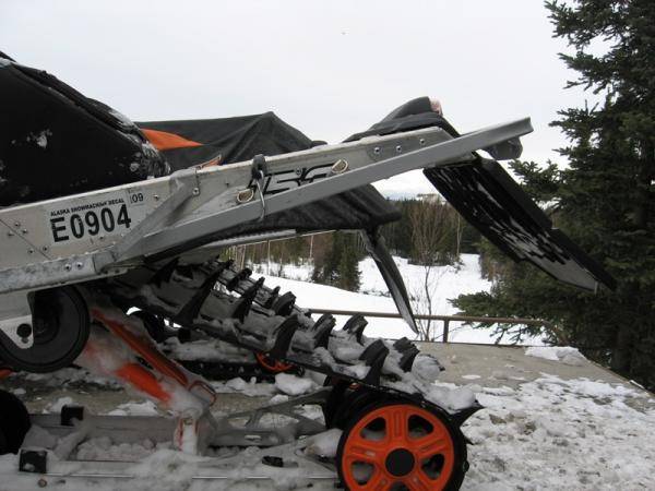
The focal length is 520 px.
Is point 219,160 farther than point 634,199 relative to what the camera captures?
No

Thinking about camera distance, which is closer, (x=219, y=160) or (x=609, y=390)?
(x=219, y=160)

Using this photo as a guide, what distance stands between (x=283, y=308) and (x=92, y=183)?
195cm

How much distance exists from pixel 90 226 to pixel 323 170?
1.21 metres

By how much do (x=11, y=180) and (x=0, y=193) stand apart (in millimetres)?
87

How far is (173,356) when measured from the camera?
5.34 meters

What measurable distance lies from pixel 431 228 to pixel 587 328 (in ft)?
30.5

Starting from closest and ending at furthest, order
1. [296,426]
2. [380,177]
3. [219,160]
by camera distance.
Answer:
[380,177] < [296,426] < [219,160]

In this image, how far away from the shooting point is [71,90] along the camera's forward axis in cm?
289

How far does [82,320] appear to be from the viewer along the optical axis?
275 centimetres

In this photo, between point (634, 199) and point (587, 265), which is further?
point (634, 199)

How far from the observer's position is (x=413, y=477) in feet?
9.43

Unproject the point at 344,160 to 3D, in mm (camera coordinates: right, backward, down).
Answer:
(86, -2658, -429)

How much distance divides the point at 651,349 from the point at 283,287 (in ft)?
79.0

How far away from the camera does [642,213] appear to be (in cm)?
941

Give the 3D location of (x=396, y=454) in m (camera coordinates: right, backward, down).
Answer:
(0.38, -2.84, 1.13)

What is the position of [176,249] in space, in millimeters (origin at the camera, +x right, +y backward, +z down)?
(-765, -2650, 19)

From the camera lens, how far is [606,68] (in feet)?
31.8

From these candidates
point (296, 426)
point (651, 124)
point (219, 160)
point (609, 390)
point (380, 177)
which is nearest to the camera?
point (380, 177)

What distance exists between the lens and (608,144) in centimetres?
954

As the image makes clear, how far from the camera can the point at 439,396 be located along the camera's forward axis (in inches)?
116

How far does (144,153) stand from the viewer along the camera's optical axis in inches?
118

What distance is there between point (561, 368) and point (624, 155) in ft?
15.3
